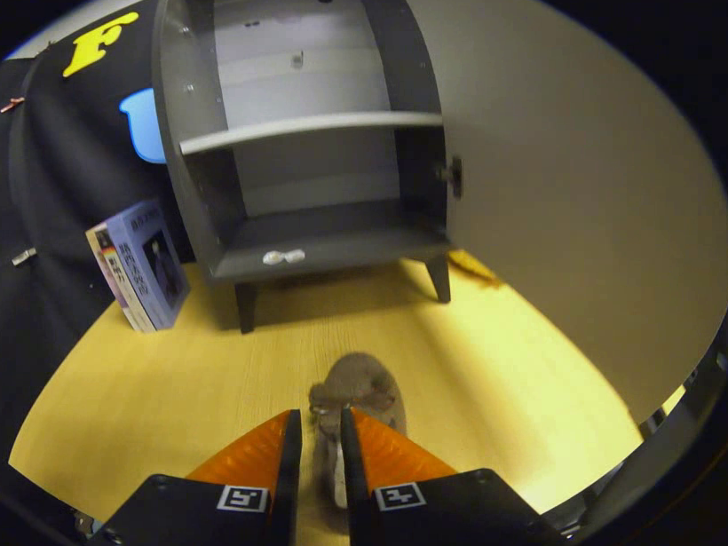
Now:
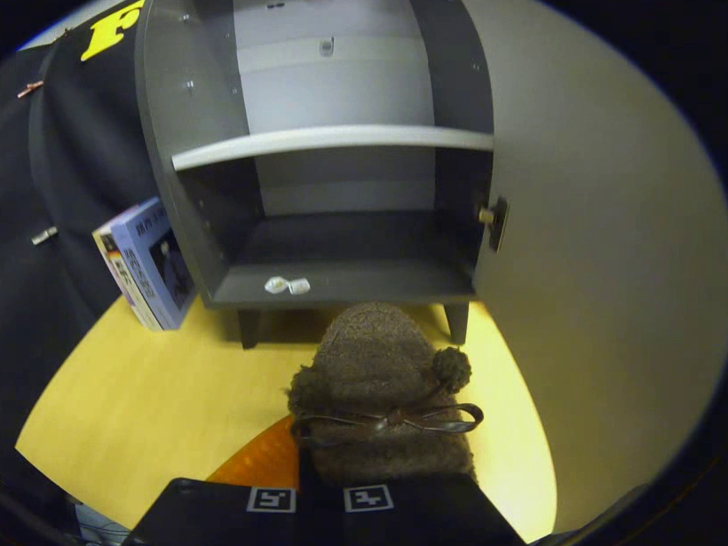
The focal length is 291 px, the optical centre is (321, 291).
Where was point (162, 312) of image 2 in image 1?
[155, 310]
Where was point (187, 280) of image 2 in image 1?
[177, 281]
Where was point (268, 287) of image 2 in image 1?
[266, 260]
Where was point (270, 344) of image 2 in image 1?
[268, 327]
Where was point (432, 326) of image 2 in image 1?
[418, 292]
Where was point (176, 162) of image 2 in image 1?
[183, 147]
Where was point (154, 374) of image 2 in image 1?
[152, 368]
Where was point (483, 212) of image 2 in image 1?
[443, 172]
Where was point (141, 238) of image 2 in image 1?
[135, 234]
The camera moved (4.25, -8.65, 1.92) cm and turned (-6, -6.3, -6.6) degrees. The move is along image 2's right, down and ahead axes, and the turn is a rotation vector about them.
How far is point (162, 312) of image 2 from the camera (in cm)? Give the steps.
Same point in image 1: (155, 310)
Lens distortion: too large to triangulate
Estimated depth ~ 46.6 cm
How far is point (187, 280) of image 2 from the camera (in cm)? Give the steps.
Same point in image 1: (177, 281)
Lens distortion: too large to triangulate
Estimated depth ~ 54.7 cm
